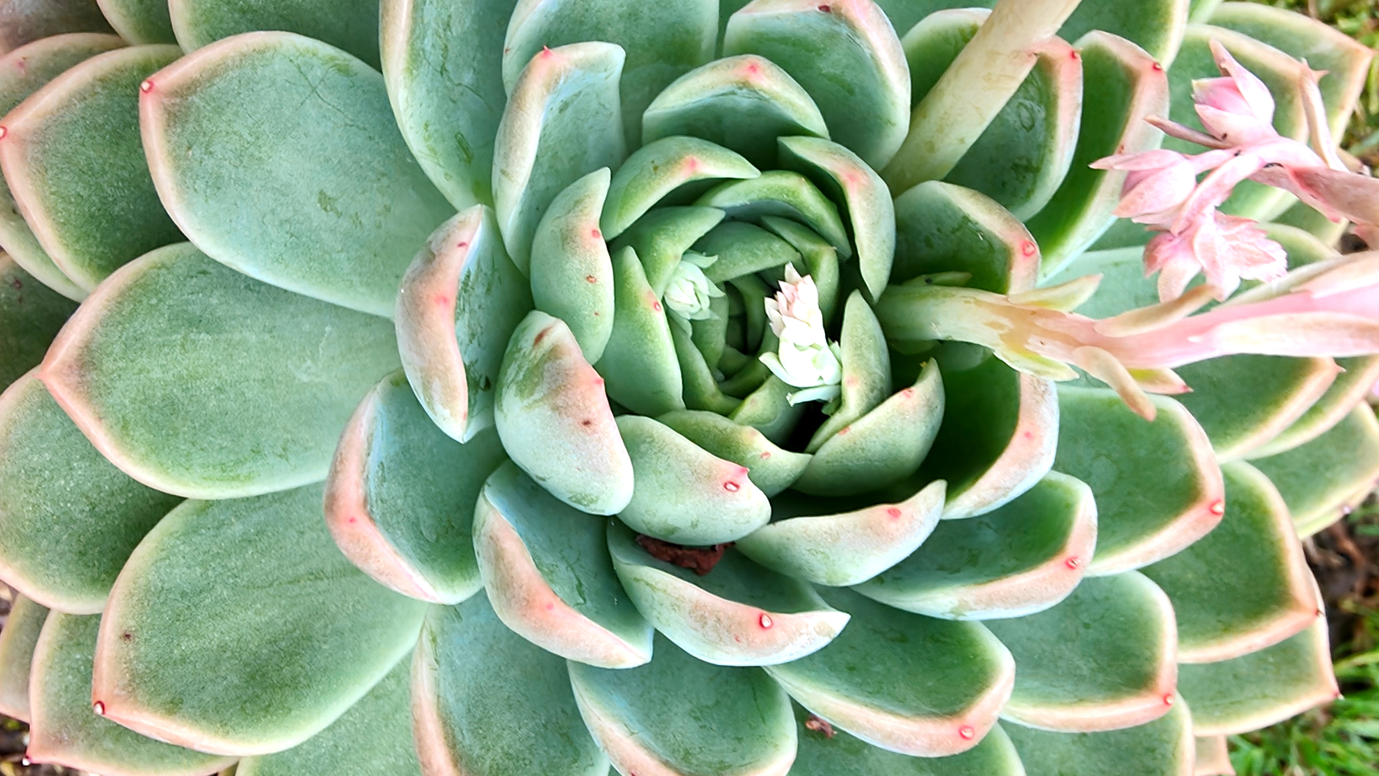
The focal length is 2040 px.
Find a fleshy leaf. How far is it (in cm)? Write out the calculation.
Pixel: (211, 377)
Edges: (47, 361), (388, 371)
Apparent span = √((388 - 47)² + (371 - 361)²) = 341 px
Physical span ≈ 7.0 cm
Distance = focal length · physical span / apparent span = 2040 · 7.0 / 341 = 41.9 cm
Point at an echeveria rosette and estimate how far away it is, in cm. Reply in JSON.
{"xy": [648, 320], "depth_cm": 39.7}
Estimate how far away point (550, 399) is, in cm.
38.0
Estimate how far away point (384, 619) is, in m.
0.44
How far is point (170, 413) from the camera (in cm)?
41.0
